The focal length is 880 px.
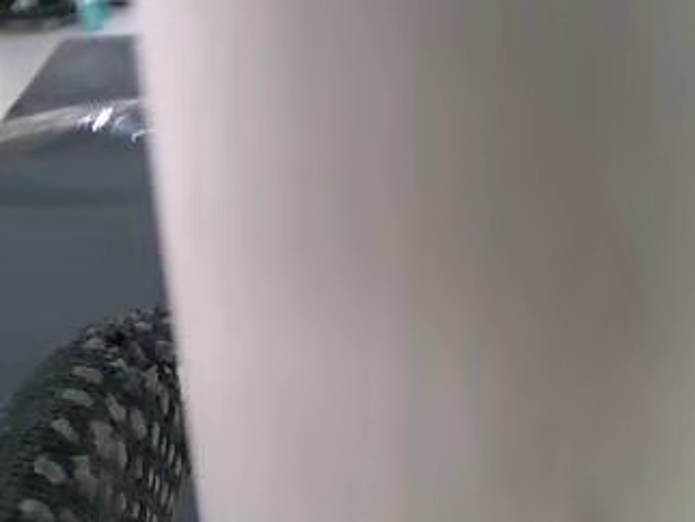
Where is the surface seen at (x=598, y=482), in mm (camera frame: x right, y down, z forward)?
(17, 15, 57)

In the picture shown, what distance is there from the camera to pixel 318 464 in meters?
0.060

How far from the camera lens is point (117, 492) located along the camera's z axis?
0.230 feet

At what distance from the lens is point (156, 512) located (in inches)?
2.97

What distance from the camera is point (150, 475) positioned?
75 millimetres

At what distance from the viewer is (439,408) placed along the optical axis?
0.056m

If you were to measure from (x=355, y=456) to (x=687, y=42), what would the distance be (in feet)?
0.110

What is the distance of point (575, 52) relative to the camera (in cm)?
4.8

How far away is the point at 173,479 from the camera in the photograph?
0.080m

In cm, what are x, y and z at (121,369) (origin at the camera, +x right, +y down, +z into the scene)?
(-2.0, 1.0, 7.7)

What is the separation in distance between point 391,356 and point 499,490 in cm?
1.2

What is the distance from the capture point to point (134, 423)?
75 millimetres

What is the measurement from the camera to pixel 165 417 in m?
0.079

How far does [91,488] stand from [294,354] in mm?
22

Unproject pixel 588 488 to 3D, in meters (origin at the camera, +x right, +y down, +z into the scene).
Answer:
(0.016, 0.016, 0.057)
